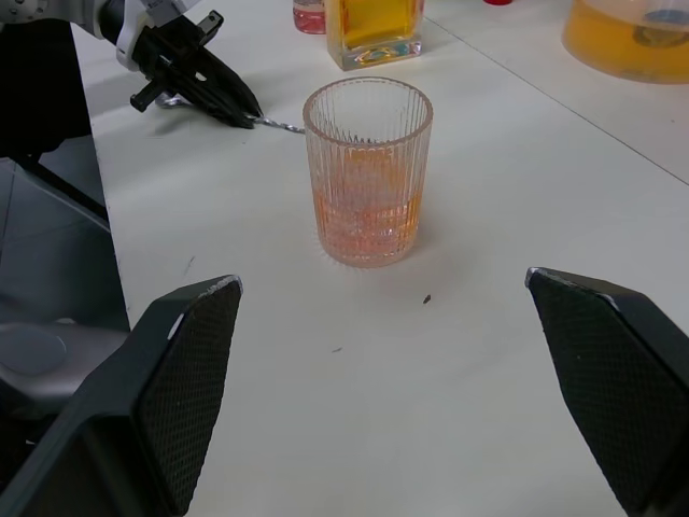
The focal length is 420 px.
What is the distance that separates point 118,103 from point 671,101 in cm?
51.3

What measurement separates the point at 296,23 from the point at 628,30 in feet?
1.121

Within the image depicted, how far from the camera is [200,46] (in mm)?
361

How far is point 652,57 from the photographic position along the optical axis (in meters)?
0.389

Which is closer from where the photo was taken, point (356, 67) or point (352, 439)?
point (352, 439)

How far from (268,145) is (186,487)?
0.310 metres

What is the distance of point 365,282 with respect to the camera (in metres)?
0.260

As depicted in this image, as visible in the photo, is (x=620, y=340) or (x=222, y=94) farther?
(x=222, y=94)

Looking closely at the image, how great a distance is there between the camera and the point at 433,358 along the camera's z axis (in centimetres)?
22.5

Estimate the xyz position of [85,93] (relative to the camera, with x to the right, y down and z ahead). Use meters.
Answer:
(-0.254, -0.158, 0.413)

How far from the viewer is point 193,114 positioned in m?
0.383

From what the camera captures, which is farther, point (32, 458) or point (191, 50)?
point (191, 50)

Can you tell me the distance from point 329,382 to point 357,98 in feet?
0.530

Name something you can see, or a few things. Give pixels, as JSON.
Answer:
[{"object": "glass", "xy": [366, 171]}]

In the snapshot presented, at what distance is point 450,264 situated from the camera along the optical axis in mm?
267

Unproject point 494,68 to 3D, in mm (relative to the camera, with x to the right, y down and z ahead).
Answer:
(155, -190, 429)

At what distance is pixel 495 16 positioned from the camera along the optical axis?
51.1cm

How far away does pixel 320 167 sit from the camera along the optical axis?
9.03 inches
